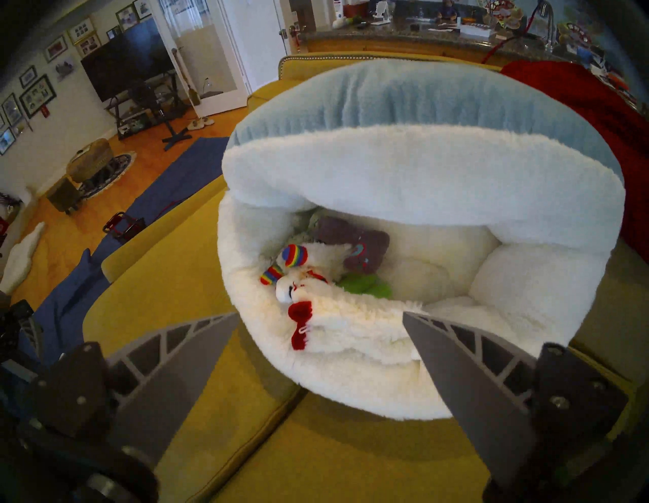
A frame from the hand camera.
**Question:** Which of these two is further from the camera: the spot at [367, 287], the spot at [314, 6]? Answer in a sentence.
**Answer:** Of the spot at [367, 287] and the spot at [314, 6], the one with the larger depth is the spot at [314, 6].

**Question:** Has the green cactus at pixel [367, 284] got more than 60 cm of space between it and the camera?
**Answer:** no

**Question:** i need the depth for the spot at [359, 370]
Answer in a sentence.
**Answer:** From the viewpoint of this photo, the spot at [359, 370] is 26.8 cm away.

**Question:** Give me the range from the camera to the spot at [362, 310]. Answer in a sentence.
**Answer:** The distance between the lens and the spot at [362, 310] is 25.7 cm.

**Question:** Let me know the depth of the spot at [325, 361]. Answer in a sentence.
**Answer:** Relative to the camera, the spot at [325, 361] sits at a depth of 28.1 cm.

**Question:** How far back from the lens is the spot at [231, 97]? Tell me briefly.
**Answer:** The depth of the spot at [231, 97] is 298.7 cm.

